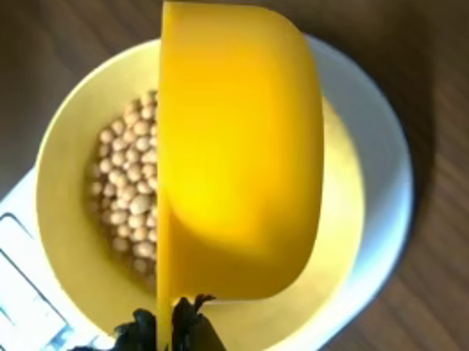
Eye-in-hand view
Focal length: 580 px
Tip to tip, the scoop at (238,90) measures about 5.7 cm.
